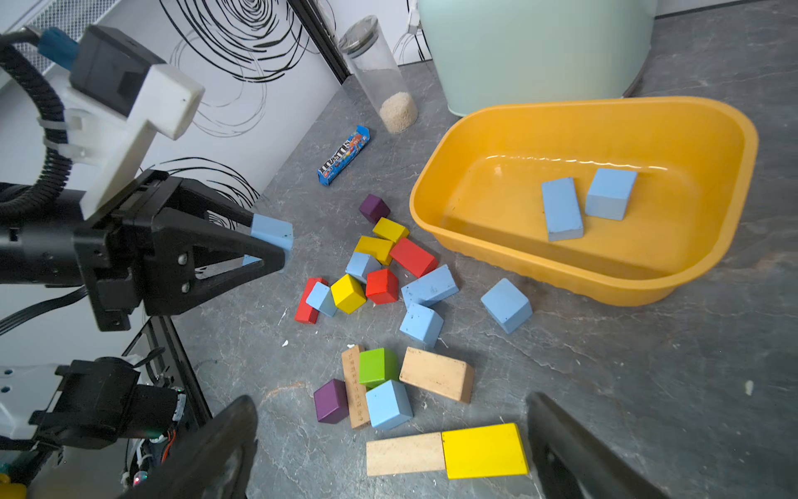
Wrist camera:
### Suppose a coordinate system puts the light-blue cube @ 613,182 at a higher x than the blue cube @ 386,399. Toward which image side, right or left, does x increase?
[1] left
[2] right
[2]

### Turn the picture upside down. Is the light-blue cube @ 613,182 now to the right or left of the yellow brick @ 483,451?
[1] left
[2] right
[1]

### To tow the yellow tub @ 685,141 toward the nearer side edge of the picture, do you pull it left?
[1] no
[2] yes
[1]

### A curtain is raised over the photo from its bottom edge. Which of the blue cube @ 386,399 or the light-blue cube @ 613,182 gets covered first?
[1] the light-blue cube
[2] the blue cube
[2]

